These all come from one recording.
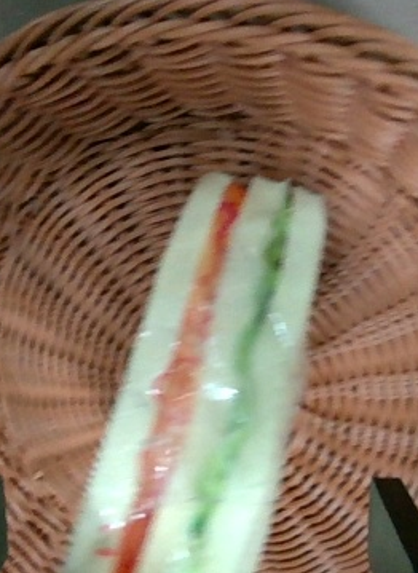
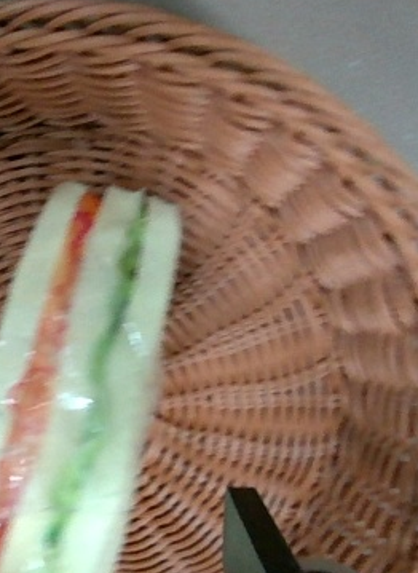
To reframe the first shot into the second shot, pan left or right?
Right.
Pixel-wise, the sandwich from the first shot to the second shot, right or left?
Left.
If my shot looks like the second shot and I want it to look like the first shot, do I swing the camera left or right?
Left.
